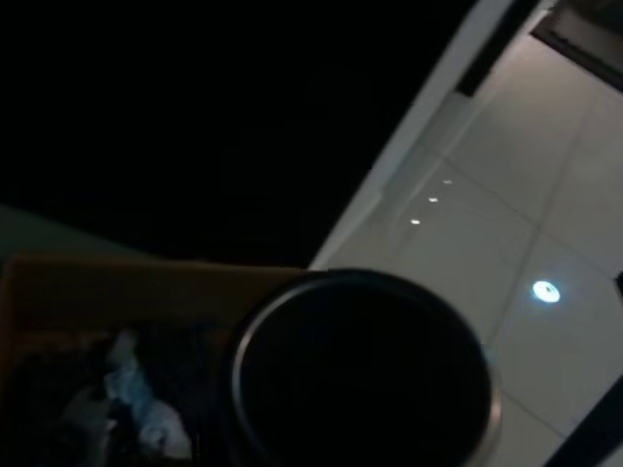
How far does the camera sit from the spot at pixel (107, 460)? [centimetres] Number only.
59.6
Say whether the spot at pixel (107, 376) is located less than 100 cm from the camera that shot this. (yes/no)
Yes.
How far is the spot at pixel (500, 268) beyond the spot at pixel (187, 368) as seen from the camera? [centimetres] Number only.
44.4
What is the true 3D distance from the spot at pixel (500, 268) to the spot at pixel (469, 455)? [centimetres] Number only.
114.9
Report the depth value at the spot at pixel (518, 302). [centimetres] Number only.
111.3
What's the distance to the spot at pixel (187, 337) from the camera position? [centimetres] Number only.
74.6
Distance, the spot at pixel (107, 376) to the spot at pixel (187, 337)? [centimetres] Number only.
12.3
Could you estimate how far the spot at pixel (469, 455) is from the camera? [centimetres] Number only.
7.0
